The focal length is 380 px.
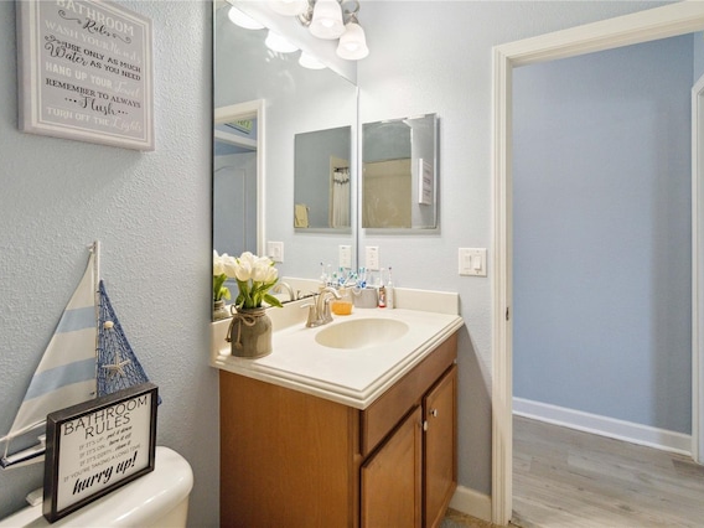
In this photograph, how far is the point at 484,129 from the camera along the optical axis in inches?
64.1

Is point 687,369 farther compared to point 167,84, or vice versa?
point 687,369

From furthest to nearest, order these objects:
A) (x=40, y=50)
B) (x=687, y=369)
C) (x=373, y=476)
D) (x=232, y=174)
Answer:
(x=687, y=369) > (x=232, y=174) > (x=373, y=476) > (x=40, y=50)

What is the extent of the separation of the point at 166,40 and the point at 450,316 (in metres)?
1.42

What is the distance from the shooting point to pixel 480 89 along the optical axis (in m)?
1.63

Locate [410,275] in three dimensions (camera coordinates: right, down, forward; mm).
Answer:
(285, 57, 1840)

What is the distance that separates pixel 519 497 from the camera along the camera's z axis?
1.81m

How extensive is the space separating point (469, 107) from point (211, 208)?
1.17 m

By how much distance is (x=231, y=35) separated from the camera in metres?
1.25

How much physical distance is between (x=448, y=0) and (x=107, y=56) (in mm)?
1444

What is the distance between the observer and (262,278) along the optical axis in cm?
114

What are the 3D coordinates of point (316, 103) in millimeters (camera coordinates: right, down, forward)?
(-160, -733, 1754)

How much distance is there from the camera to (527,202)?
260 centimetres

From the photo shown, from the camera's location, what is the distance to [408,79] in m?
1.80

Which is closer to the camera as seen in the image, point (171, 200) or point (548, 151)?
point (171, 200)

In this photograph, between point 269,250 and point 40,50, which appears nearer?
point 40,50

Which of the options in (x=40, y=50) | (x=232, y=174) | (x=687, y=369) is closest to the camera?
(x=40, y=50)

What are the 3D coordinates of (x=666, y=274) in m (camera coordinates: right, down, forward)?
(1.83, 0.06, 2.17)

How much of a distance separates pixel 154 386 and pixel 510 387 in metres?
1.41

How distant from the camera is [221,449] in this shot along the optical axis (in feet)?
4.04

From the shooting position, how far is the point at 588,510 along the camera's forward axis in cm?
172

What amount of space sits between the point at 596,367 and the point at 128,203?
270 cm

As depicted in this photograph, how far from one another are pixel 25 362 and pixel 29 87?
1.84ft
